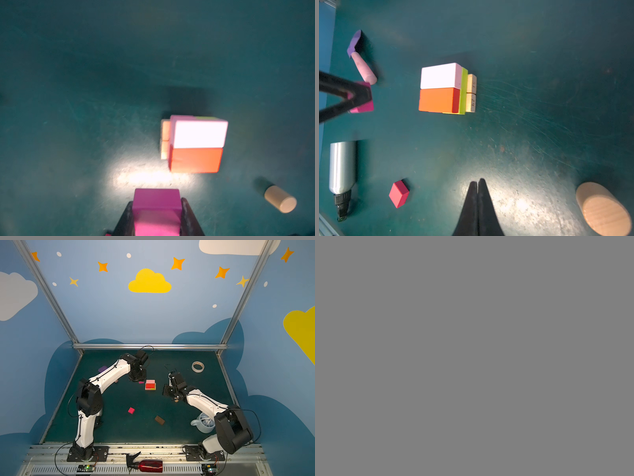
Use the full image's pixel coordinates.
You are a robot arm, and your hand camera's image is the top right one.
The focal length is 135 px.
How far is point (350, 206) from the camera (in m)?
0.357
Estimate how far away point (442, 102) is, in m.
0.173
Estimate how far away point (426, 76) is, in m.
0.190
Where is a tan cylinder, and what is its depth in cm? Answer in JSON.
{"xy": [603, 210], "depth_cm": 10.8}
